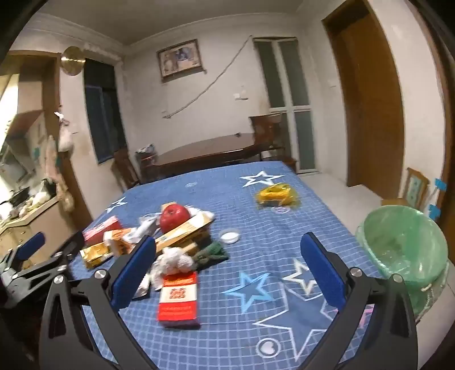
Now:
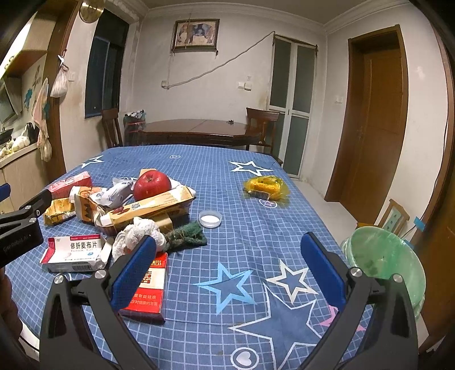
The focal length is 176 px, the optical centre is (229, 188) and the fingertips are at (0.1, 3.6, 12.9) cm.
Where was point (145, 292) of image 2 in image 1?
[181, 304]
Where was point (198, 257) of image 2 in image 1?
[223, 270]
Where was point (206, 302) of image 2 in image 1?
[233, 305]
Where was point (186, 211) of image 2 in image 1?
[208, 233]
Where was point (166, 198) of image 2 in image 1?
[188, 226]
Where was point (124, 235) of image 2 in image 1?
[158, 264]
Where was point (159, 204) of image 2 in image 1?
[183, 232]
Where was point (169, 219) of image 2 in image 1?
[193, 243]
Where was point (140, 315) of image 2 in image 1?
[179, 324]
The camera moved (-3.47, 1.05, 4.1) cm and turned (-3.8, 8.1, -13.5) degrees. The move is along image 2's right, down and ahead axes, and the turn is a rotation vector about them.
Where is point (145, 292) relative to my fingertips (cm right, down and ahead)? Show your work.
Match in image 1: (181, 304)
Lens distortion: too large to triangulate
Estimated depth: about 15.6 cm
Right of the camera: about -9.5 cm
Down from the camera: about 11.6 cm
Offset = (right, down, depth) - fingertips = (-9.5, 11.6, 15.6) - (0.1, 3.6, 12.9) = (-9.6, 8.0, 2.7) cm
Is that point where the fingertips would close? no
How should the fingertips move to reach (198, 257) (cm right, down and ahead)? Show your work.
Match in image 1: (223, 270)
Lens distortion: small
Without the rotation = (223, 270) rotated by (3.8, -8.1, 13.5) degrees = (181, 251)
Parallax in x = 181 - 198 = -17 px
Pixels from centre = 181 - 229 = -48 px
Depth = (focal length * move right - pixels from centre * move ahead) / parallax = (176 * (-3.47) - (-48) * 4.1) / (-17) = (-610.72 - (-196.8)) / (-17) = -413.92 / (-17) = 24.3 cm
Right of the camera: about -4.5 cm
Down from the camera: about 10.2 cm
Offset = (right, down, depth) - fingertips = (-4.5, 10.2, 24.3) - (0.1, 3.6, 12.9) = (-4.6, 6.6, 11.4) cm
Is that point where the fingertips would close? no
